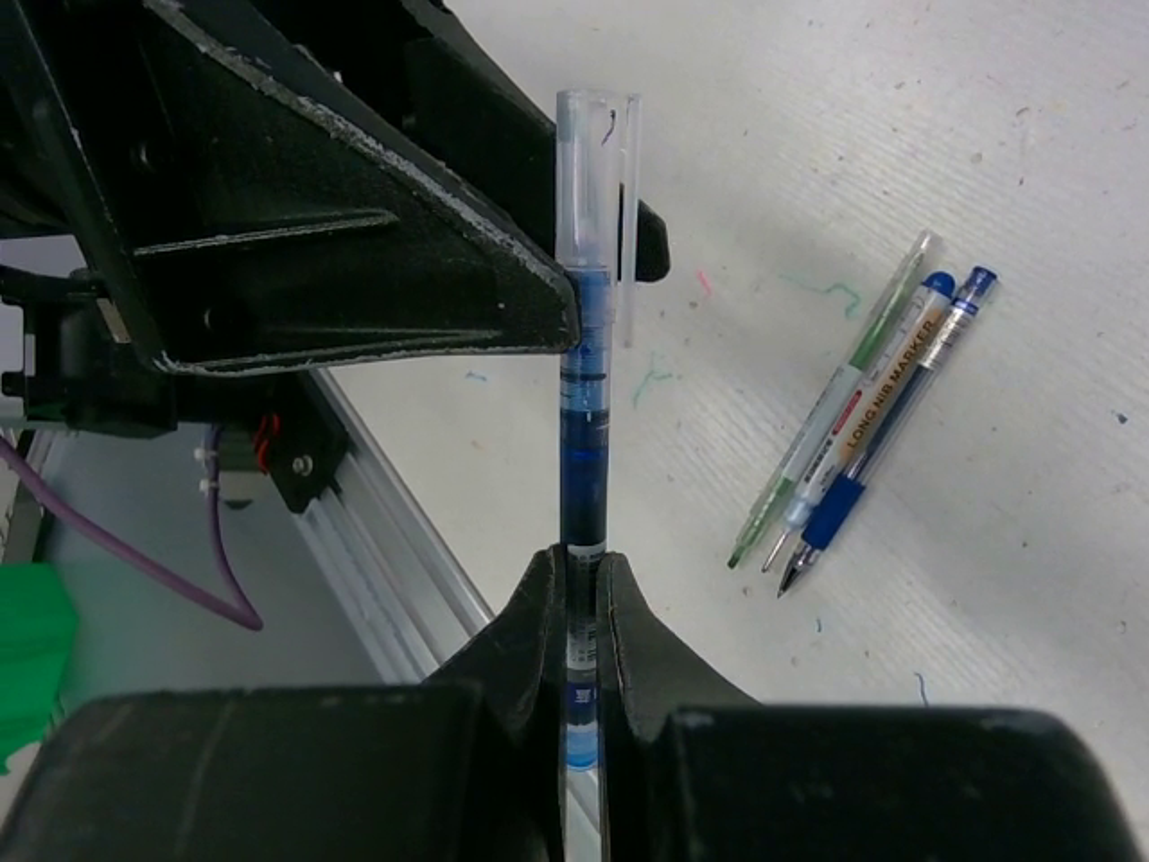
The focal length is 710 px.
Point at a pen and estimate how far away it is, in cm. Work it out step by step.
Position in the image: (848, 489)
Edge pixels: (780, 593), (987, 269)
Size in the image = √((987 - 780)² + (593 - 269)²) = 384 px
Real size ≈ 13.6 cm
Depth = focal length · real size / size in the image = 710 · 13.6 / 384 = 25.1 cm
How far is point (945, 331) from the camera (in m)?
0.239
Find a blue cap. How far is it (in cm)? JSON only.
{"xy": [939, 282], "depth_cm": 23.9}
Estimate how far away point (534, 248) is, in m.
0.114
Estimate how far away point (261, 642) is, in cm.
49.4
